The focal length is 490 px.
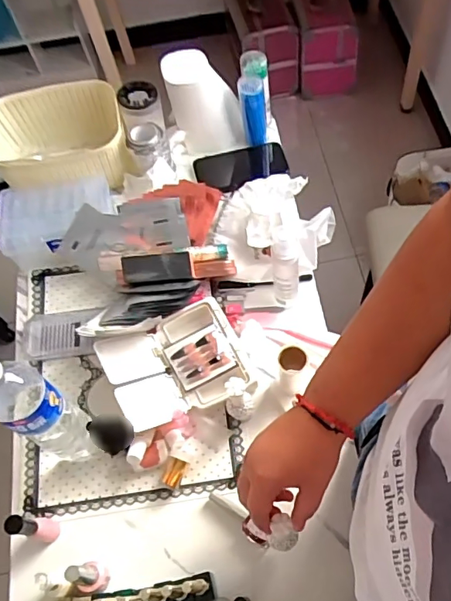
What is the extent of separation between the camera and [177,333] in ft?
2.31

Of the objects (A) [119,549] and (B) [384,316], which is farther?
(A) [119,549]

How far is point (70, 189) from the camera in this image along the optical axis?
33.53 inches

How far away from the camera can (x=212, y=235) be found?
80.9cm

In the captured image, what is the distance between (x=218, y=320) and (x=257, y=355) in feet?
0.24

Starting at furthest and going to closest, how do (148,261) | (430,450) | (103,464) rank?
(148,261), (103,464), (430,450)

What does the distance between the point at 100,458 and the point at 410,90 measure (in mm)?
1739

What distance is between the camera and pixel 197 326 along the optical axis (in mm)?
705

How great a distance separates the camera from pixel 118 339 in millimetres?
655

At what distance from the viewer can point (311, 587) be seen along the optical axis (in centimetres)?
50.5

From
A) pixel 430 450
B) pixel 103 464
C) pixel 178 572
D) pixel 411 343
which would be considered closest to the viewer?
pixel 430 450

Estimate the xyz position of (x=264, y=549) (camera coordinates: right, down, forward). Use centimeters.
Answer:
(4.5, 29.8, 54.0)

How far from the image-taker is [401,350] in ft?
1.35

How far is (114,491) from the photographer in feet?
2.02

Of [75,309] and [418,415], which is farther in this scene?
[75,309]

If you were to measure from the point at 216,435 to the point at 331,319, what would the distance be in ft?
3.11

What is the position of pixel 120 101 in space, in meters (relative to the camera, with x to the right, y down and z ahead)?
(-0.150, -0.285, 0.874)

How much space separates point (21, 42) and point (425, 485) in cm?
242.0

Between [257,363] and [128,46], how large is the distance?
2.15 meters

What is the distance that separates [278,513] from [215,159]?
24.45 inches

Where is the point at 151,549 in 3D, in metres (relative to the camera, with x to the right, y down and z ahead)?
(-0.090, 0.305, 0.565)

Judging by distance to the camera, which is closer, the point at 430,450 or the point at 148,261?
the point at 430,450

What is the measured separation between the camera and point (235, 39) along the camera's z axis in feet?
6.84
